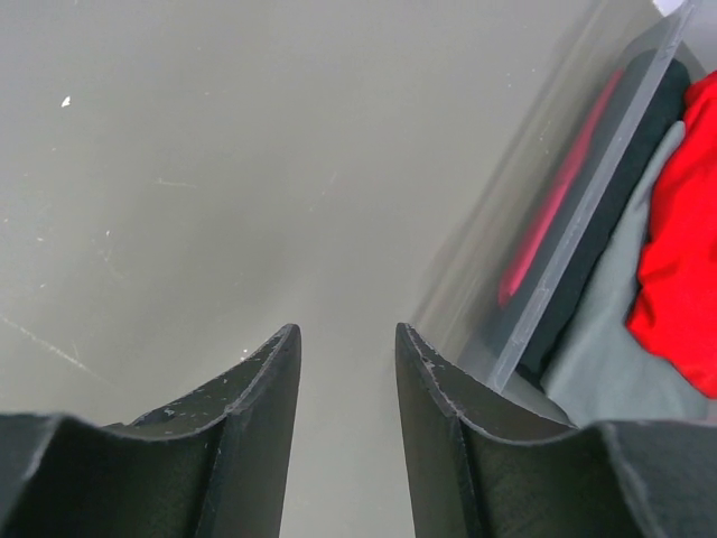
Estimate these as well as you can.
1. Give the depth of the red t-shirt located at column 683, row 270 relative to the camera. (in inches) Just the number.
12.0
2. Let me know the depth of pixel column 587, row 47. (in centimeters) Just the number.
37.8
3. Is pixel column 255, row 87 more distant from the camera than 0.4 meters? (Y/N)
N.
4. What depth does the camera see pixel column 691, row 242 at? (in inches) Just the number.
12.2
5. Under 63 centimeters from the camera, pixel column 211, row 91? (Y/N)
Y.
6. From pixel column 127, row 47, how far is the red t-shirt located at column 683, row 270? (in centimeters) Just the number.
39.5
